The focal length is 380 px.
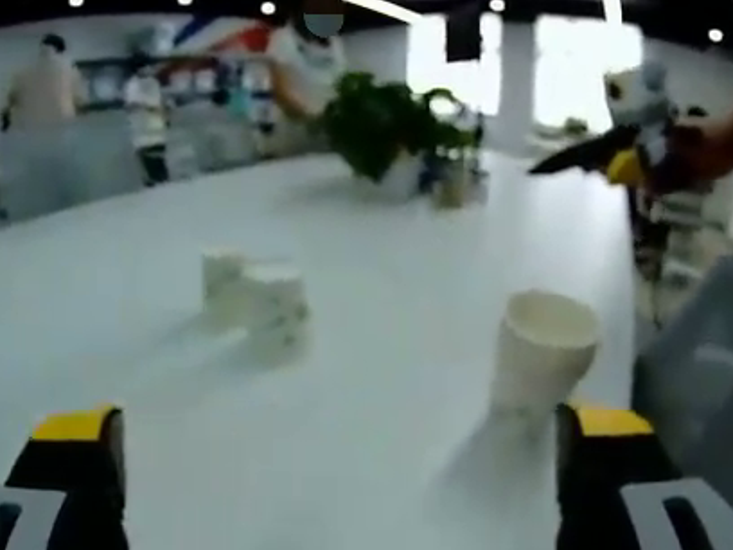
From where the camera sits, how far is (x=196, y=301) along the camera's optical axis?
0.445 meters

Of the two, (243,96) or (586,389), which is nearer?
(586,389)

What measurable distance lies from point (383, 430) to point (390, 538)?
0.096 meters

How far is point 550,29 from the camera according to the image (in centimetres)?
417.1

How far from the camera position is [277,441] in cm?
26.8

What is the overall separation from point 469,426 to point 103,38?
18.247 feet

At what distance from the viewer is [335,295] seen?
0.479 meters

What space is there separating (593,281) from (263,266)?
0.493m

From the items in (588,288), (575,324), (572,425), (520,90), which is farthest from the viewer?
(520,90)

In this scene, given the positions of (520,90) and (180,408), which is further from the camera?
(520,90)

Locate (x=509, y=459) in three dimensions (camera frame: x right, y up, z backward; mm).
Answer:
(111, -141, -255)

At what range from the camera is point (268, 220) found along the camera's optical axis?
73.8 cm

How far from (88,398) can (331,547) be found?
250 mm

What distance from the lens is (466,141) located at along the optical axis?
2.701 feet

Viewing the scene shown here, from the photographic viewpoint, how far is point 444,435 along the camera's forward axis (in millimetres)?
281

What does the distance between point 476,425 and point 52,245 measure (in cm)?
79.2

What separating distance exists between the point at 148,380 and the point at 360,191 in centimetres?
76.6

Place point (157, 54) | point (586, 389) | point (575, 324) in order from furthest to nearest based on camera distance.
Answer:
point (157, 54) > point (586, 389) > point (575, 324)

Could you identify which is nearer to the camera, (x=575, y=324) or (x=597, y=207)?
(x=575, y=324)

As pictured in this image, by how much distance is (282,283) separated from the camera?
1.063 feet

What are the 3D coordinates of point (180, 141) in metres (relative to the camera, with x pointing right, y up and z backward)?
(-1.205, 0.866, -2.176)

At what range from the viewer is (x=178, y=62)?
423.2 centimetres

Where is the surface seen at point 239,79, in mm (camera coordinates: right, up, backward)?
(-1534, 2404, -4103)
